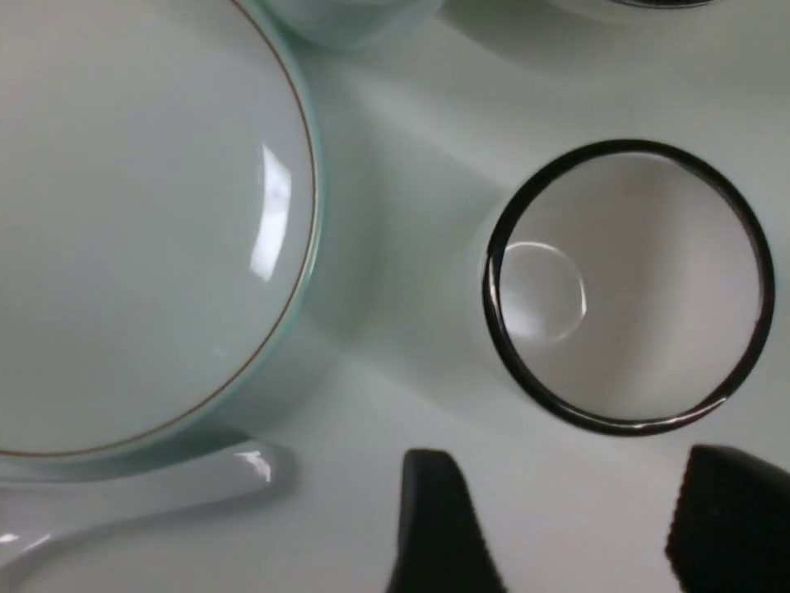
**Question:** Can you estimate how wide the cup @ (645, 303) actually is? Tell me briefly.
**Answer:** Just about 3.0 inches.

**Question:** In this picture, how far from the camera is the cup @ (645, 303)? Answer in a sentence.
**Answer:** That's 9.3 inches.

